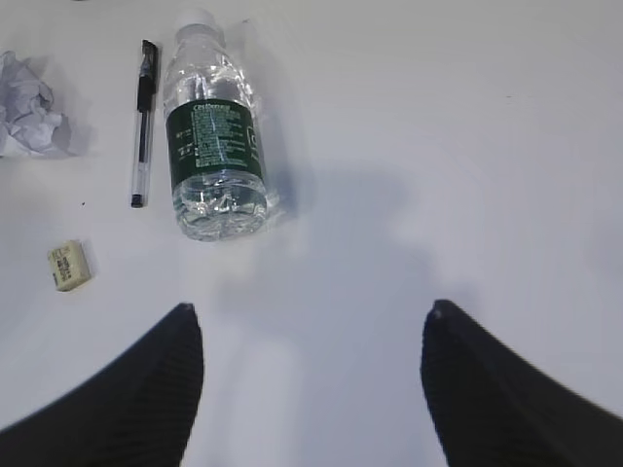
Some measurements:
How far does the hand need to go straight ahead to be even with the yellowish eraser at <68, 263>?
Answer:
21.2 centimetres.
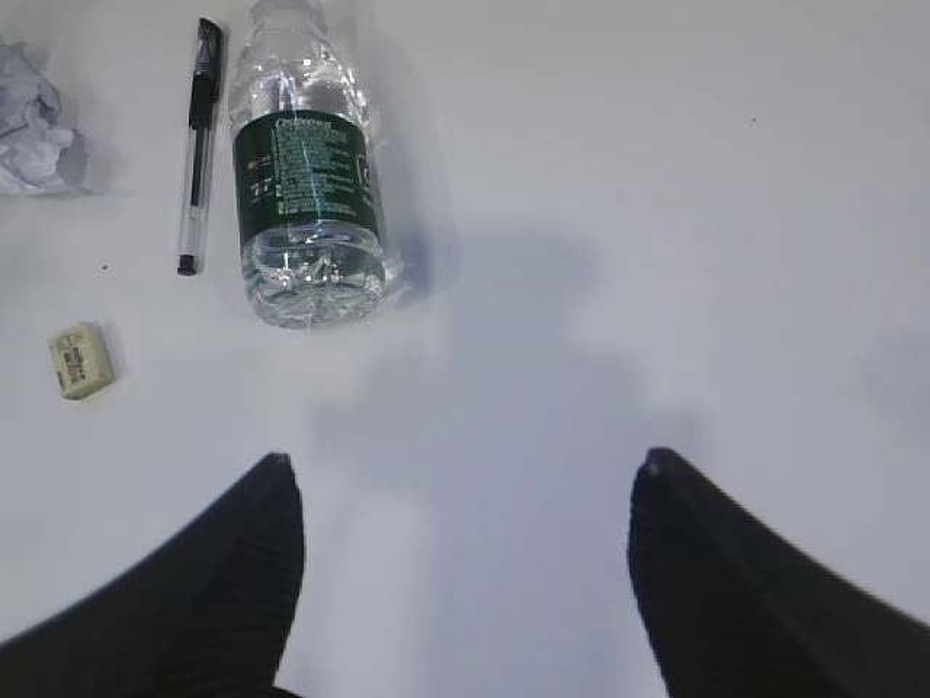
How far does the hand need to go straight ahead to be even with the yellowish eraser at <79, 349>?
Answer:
21.7 centimetres.
